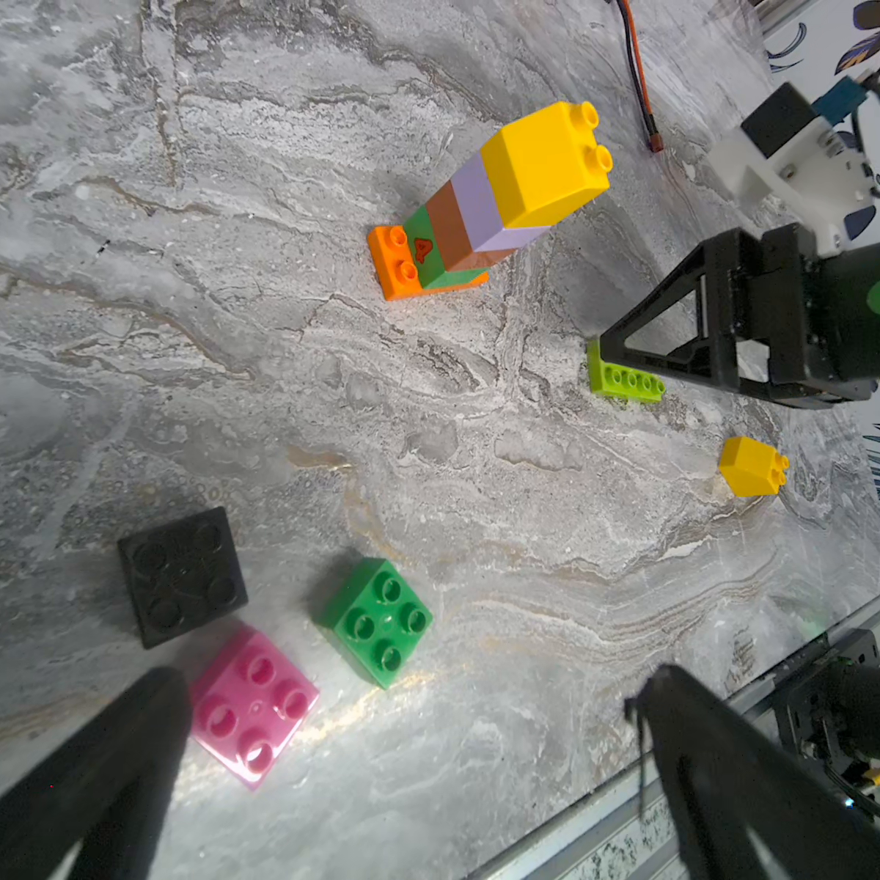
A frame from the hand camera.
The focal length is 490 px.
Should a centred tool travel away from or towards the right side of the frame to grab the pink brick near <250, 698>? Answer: Away from
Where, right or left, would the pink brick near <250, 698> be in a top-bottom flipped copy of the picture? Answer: Left
